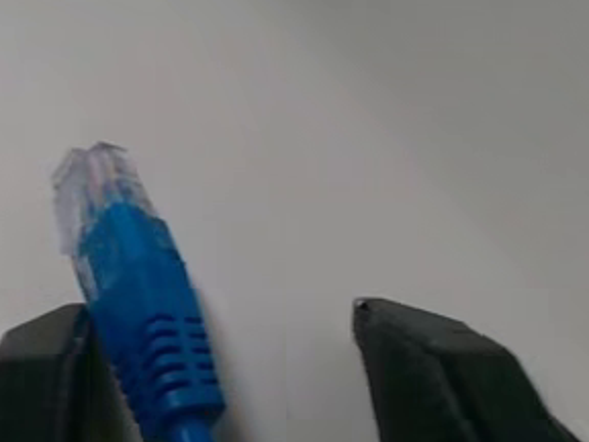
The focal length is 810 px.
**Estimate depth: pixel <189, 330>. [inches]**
Maybe 3.5 in.

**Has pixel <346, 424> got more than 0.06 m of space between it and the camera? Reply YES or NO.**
YES

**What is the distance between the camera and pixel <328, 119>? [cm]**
Pixel <328, 119> sits about 12.7 cm away.

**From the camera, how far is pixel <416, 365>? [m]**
It's about 0.081 m away.

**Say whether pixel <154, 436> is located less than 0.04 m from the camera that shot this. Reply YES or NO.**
NO

